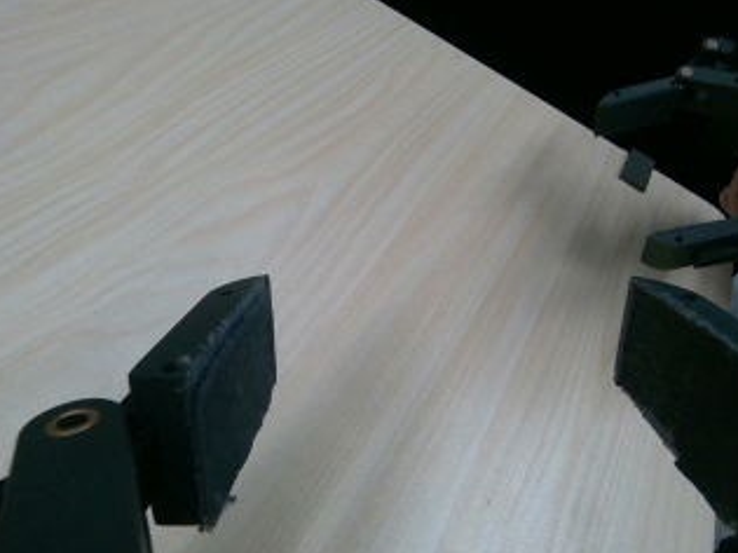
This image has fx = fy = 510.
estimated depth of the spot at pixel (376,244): 10 inches.
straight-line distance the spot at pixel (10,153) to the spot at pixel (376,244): 7 inches.
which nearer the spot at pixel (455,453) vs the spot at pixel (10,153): The spot at pixel (455,453).
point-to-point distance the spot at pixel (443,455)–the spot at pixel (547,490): 2 inches.
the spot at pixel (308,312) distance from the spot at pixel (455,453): 3 inches.
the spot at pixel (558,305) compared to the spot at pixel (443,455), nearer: The spot at pixel (443,455).
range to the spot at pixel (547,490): 8 inches.
